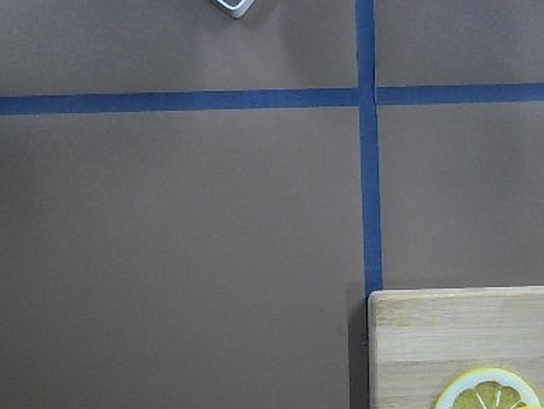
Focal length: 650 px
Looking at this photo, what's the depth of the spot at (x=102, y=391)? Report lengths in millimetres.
349
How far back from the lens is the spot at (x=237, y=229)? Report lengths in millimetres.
351
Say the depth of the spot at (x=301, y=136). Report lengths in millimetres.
351
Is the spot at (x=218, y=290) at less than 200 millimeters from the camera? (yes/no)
No
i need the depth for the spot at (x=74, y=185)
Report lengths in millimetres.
354
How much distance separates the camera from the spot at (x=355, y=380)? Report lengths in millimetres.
345
